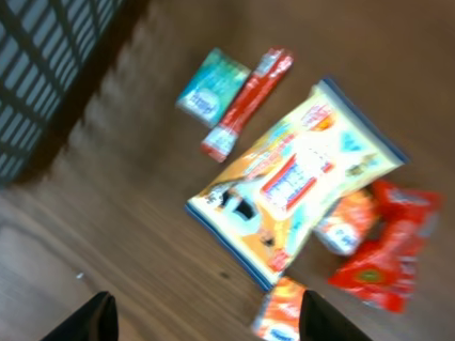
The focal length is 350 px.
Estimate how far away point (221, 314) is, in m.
0.41
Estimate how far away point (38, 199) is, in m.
0.39
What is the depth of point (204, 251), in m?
0.41
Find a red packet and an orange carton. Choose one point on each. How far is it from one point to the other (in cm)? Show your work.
Red packet: pixel (278, 59), depth ~ 43.1 cm
Orange carton: pixel (276, 324), depth ~ 39.2 cm
Difference across the image ~ 31.5 cm
Depth difference = 43.1 - 39.2 = 3.9 cm
Distance = sqrt(difference across the image**2 + depth difference**2) = sqrt(31.5**2 + 3.9**2) = 31.7 cm
